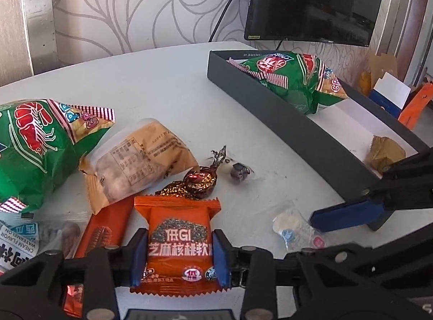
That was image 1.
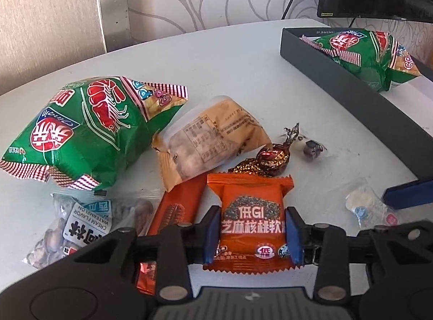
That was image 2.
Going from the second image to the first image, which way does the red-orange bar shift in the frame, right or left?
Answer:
Left
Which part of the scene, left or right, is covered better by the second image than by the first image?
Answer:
Left
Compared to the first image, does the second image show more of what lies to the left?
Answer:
Yes
